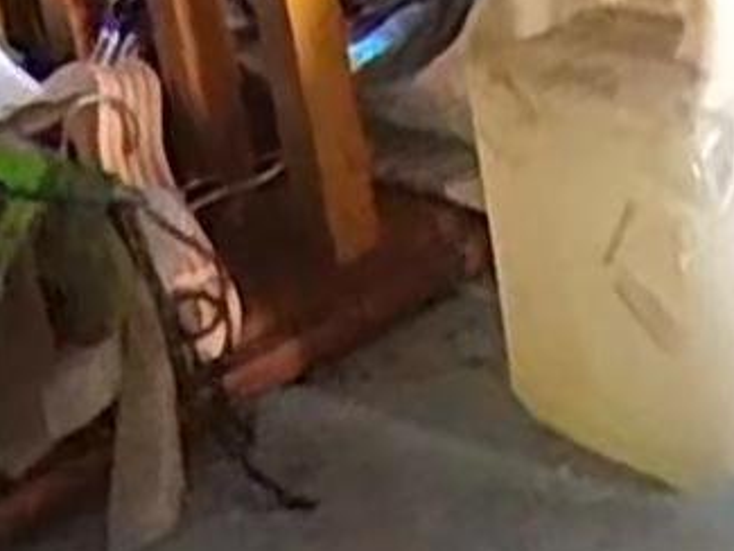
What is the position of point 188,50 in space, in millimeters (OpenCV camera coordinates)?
(-124, -157, 1267)

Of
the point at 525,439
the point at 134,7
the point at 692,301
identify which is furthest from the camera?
the point at 134,7

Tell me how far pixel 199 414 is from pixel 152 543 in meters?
0.13

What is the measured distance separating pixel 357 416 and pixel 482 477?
119mm

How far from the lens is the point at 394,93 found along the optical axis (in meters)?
1.25

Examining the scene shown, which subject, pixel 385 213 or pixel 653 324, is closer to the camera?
pixel 653 324

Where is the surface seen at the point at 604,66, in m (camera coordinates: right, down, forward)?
(0.120, -0.106, 0.906)

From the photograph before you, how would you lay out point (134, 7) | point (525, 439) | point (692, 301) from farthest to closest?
point (134, 7) → point (525, 439) → point (692, 301)

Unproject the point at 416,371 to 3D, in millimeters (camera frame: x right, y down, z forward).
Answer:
(33, 64, 1199)

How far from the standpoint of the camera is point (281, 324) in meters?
1.18

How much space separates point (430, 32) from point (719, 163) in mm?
414

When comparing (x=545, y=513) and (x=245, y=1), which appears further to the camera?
(x=245, y=1)

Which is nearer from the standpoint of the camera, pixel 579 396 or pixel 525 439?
pixel 579 396

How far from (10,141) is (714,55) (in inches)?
22.14

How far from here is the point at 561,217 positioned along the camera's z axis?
0.96 meters

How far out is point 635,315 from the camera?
0.93 m

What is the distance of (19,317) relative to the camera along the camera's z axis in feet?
3.58

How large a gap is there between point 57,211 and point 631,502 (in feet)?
1.26

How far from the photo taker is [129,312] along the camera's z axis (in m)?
1.04

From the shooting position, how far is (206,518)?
40.76 inches

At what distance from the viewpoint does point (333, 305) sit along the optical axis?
3.966 ft

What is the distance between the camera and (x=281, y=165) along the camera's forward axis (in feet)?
3.88

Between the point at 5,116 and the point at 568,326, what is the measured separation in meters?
0.48
